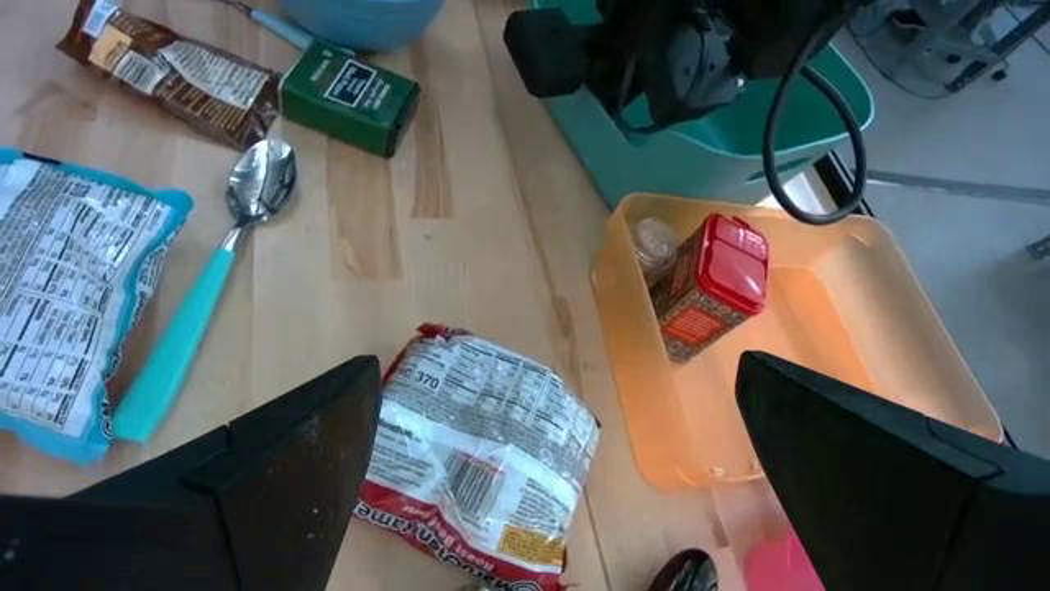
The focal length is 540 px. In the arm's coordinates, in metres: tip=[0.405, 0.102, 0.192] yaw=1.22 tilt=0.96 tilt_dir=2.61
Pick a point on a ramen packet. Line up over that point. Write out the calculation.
Ramen packet: at (466, 460)
Going straight down, the gripper lands at: (450, 526)
Error right in the image ≈ 0.004 m
Error up in the image ≈ 0.029 m
Image right, in the arm's axes = (cos(yaw), sin(yaw)) = (cos(1.22), sin(1.22)) = (0.344, 0.939)
Image up, in the arm's axes = (-sin(yaw), cos(yaw)) = (-0.939, 0.344)
Move = error right × image right + error up × image up = 0.004 × (0.344, 0.939) + 0.029 × (-0.939, 0.344) = (-0.026, 0.014) m
Target = tip + move = (0.405, 0.102) + (-0.026, 0.014) = (0.379, 0.116) m
Length of the move = √((-0.026)² + 0.014²) = 0.030 m
Lined up already (within 0.02 m)? 0.030 ≥ 0.02, so no
